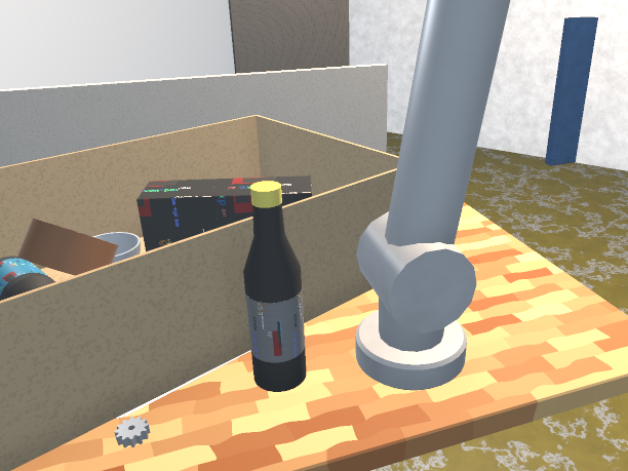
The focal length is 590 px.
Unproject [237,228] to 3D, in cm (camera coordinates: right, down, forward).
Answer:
(-8.4, -0.8, 65.5)

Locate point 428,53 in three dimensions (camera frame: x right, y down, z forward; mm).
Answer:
(106, -169, 539)

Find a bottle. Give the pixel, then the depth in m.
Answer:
(274, 296), 0.601 m

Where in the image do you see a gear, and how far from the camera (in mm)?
(131,432), 594 mm

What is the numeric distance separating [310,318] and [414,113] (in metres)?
0.329

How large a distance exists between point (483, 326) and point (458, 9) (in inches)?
16.02

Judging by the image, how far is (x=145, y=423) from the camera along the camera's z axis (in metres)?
0.605

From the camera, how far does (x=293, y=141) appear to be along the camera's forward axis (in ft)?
3.389

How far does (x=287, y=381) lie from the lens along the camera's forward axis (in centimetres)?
64.9

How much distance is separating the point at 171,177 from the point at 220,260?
0.422 meters

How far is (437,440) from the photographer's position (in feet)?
1.946

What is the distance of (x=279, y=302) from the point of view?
605 mm

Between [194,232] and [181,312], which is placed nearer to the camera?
[181,312]

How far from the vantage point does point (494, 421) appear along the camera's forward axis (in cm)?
60.8

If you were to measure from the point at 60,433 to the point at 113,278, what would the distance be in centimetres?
16.3

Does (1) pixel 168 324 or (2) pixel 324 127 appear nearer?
(1) pixel 168 324

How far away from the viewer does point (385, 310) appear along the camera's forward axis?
649mm

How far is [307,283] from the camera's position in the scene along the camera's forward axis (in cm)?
75.3

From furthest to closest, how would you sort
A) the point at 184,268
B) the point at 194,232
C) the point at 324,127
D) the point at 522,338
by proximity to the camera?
the point at 324,127, the point at 194,232, the point at 522,338, the point at 184,268
